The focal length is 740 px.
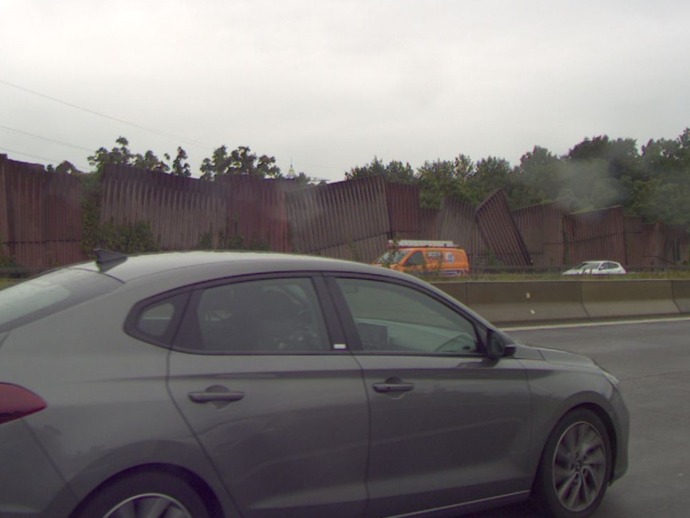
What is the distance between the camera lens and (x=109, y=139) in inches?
1542

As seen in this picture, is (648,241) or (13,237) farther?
(648,241)

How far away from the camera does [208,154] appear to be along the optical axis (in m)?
42.2

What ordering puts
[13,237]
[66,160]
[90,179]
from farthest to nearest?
[66,160] > [90,179] > [13,237]

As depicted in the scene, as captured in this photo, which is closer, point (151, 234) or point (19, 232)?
point (19, 232)

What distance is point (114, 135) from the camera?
1538 inches

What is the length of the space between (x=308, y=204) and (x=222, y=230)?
213 inches

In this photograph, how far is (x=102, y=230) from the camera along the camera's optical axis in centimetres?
3153

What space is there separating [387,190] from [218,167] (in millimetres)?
10950

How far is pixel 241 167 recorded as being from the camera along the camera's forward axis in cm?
4338

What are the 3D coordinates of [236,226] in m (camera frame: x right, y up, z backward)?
(-5.46, 1.55, -36.43)

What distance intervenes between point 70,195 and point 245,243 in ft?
30.6

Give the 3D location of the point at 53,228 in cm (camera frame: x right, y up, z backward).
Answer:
(-1254, 123, -3041)

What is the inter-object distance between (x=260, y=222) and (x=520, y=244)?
19787 millimetres

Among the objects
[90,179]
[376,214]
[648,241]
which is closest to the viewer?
[90,179]

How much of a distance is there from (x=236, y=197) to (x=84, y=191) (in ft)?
26.2

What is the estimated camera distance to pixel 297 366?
10.7ft

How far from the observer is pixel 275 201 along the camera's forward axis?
37.8 metres

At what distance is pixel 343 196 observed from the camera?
4050 centimetres

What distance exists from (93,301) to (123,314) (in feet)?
0.54

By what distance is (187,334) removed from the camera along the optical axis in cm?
299

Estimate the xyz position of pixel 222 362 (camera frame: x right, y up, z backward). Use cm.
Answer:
(-51, -41, -300)

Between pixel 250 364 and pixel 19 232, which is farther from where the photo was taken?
pixel 19 232
